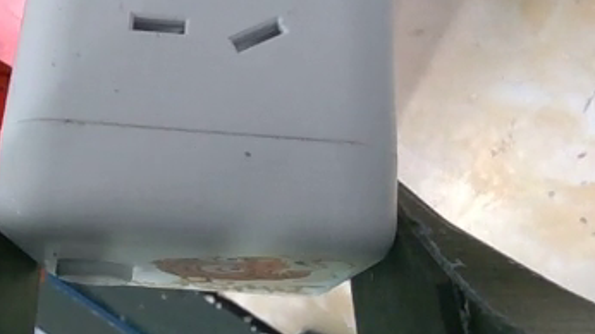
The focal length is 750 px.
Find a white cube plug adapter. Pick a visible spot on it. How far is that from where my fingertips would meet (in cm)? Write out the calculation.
Where the fingertips would meet: pixel (204, 173), depth ≈ 14.9 cm
White cube plug adapter: pixel (195, 160), depth ≈ 10.6 cm
Forward = object depth - fingertip depth = 10.6 - 14.9 = -4.3 cm
Right of the fingertips ≈ 0.0 cm
Down from the fingertips ≈ -0.8 cm
Straight-line distance = √(forward² + right² + down²) = √((-4.3)² + 0.0² + (-0.8)²) = 4.4 cm
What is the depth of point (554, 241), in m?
0.236
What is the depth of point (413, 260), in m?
0.096
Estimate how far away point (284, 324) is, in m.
0.325
